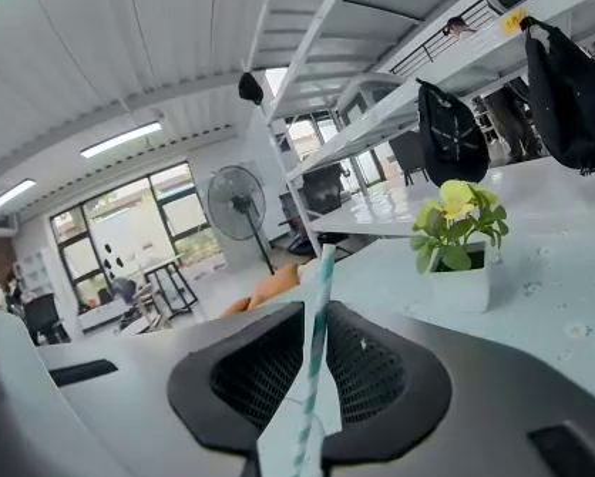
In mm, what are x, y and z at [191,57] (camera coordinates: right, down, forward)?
(-1293, -2050, 1834)

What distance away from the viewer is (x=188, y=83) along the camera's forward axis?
2235mm

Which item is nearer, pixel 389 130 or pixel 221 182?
pixel 389 130

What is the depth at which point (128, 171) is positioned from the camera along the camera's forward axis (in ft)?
12.029

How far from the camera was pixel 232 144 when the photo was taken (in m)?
4.370

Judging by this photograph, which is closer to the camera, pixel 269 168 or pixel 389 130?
pixel 389 130

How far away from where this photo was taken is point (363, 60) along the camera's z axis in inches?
35.62

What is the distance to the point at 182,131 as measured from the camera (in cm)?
360.1

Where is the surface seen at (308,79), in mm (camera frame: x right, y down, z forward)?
(51, -839, 945)

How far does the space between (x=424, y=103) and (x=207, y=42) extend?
2635mm

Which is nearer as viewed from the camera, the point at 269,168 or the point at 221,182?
the point at 221,182

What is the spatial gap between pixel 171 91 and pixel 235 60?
95.2 centimetres

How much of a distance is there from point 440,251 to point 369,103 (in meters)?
0.800

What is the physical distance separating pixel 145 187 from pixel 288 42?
4293 mm

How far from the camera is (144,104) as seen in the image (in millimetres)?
2078

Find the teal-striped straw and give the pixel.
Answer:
(323,291)

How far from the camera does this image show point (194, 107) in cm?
297.0

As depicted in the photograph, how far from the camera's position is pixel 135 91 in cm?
194.6
